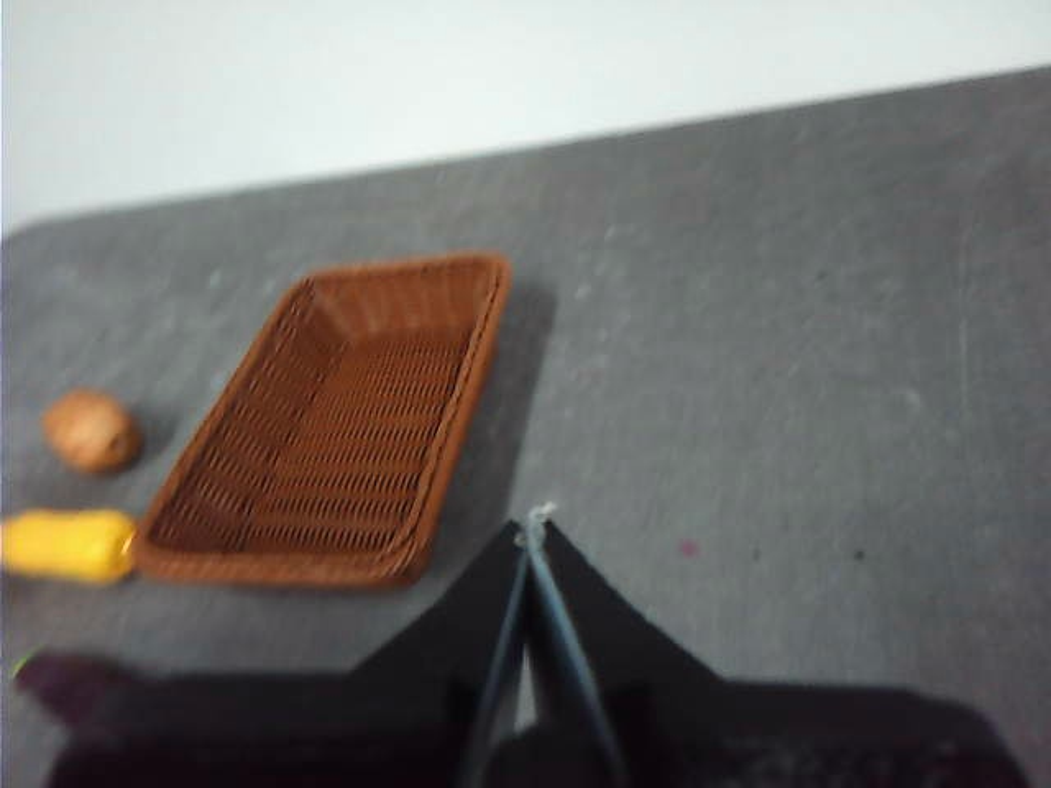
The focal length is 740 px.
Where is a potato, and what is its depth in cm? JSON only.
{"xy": [91, 430], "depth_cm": 55.7}
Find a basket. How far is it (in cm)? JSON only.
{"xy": [337, 427], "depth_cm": 55.4}
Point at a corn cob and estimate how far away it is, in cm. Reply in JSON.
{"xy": [64, 547], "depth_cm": 49.1}
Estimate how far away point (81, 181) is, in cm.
94.2
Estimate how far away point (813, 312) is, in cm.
52.7
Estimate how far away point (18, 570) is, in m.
0.529
